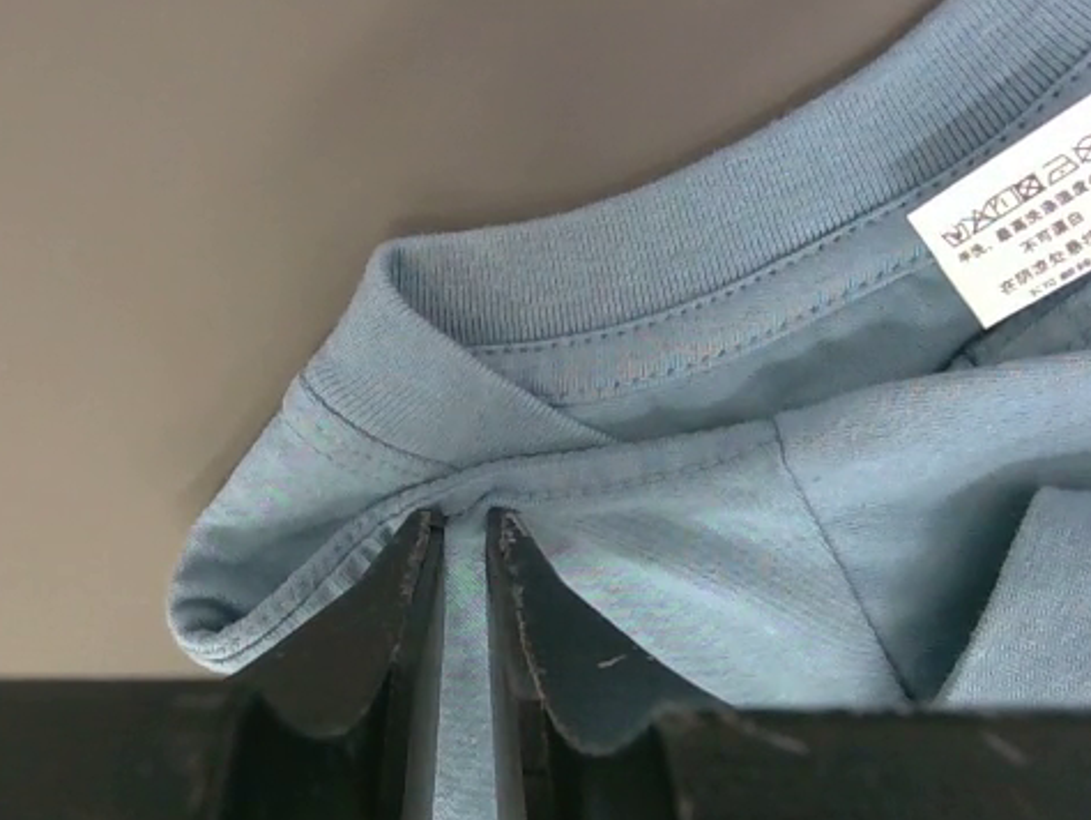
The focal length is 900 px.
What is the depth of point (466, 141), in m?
0.131
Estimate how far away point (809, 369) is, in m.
0.133
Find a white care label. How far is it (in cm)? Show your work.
Location: (1046, 208)
Opposite edges: (1000, 152), (1081, 275)
Span in pixels = √((1081 - 1000)² + (275 - 152)²) = 147 px
True span ≈ 2.0 cm
Depth = focal length · true span / span in pixels = 900 · 2.0 / 147 = 12.2 cm
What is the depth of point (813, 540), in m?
0.136
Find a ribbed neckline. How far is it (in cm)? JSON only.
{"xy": [721, 254], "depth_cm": 13.0}
